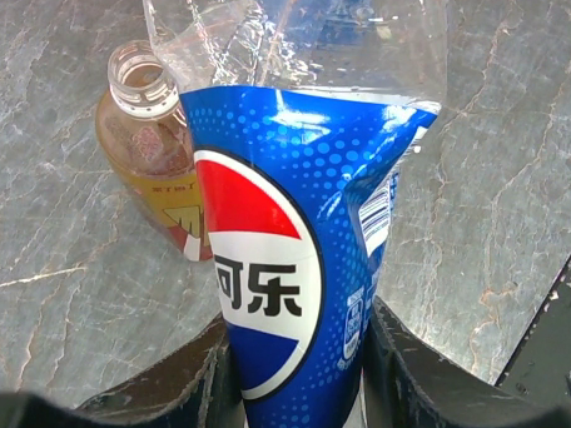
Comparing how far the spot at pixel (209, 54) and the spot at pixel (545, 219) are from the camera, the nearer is the spot at pixel (209, 54).
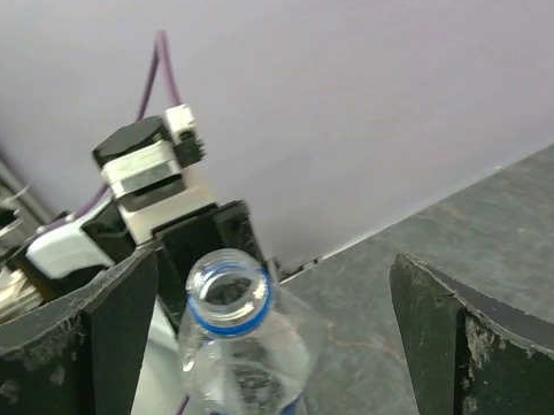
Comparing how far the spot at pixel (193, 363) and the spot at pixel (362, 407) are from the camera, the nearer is the spot at pixel (193, 363).
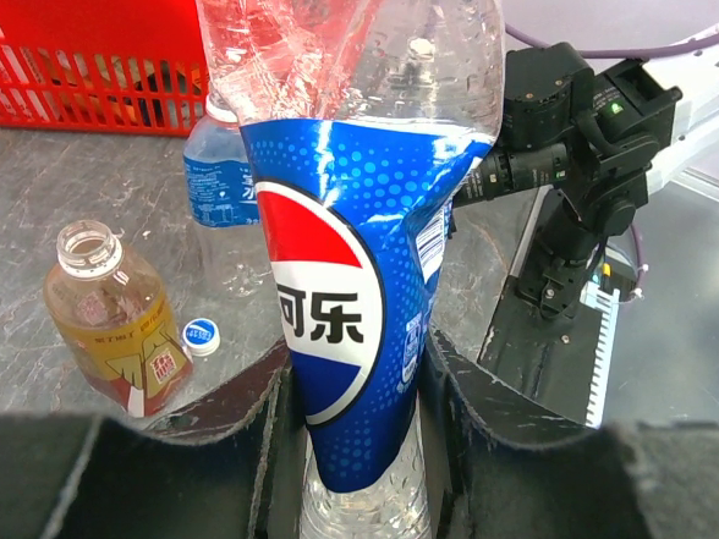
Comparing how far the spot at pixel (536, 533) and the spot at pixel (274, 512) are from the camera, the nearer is the spot at pixel (536, 533).
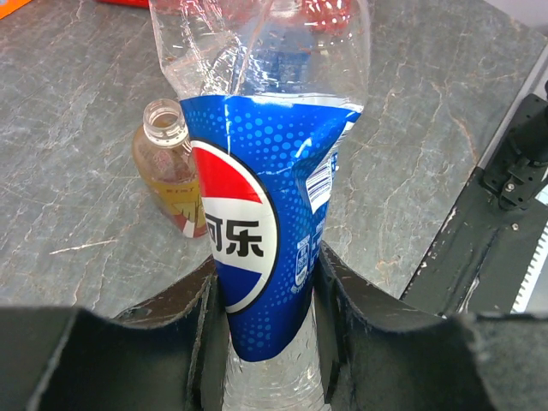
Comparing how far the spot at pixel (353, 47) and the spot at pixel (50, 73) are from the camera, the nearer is the spot at pixel (353, 47).
